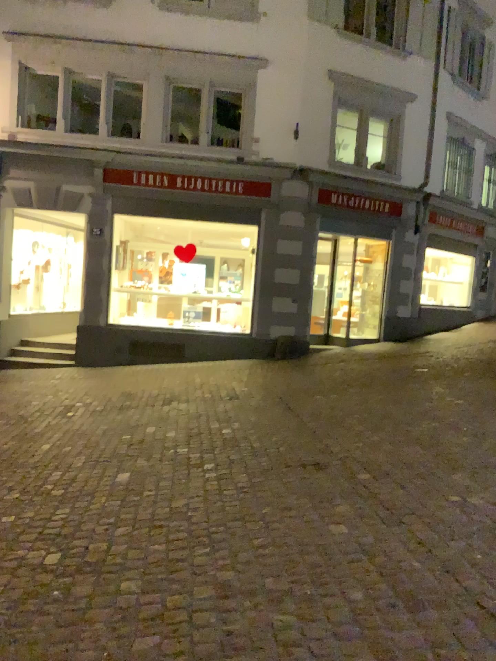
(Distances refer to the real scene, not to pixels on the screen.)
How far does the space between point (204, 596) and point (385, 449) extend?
94.4 inches

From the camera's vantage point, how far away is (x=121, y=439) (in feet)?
15.8

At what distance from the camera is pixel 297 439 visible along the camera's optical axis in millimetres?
4766

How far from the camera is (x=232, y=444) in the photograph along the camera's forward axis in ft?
15.3

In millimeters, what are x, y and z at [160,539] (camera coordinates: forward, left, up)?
(2912, 460, -1146)

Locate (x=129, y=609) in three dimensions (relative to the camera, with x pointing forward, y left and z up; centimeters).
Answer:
(228, 49, -118)

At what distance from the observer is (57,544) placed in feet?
9.54

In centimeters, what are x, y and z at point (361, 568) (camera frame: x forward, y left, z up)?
(252, -52, -112)

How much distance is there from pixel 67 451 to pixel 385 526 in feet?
8.86

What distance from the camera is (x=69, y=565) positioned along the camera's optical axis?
2680mm

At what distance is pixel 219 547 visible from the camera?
280 cm

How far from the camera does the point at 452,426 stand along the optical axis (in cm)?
496

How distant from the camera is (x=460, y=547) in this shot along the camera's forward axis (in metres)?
2.67

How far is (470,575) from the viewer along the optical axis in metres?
2.41

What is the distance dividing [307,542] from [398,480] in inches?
42.8
